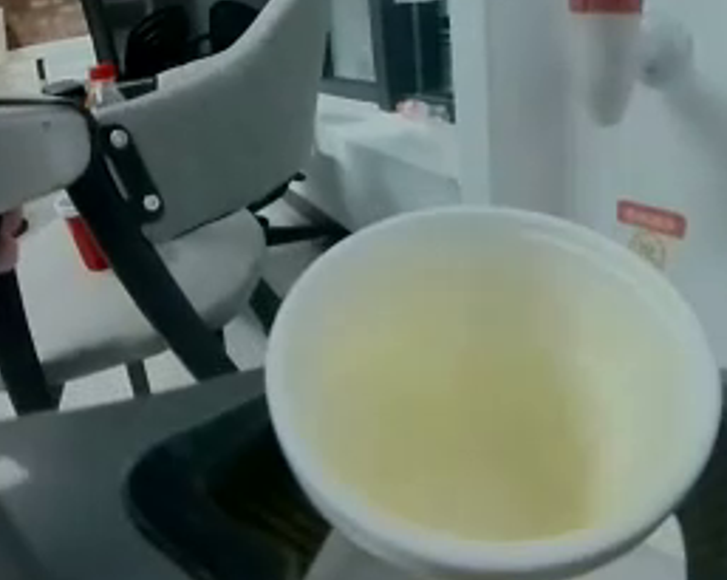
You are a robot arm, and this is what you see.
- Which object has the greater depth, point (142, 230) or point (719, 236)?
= point (142, 230)
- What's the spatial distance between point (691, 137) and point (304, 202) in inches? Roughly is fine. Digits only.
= 60
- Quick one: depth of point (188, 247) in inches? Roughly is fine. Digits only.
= 21
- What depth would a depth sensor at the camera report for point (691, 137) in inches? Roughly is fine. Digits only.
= 5
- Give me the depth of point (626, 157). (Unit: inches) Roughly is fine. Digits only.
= 6
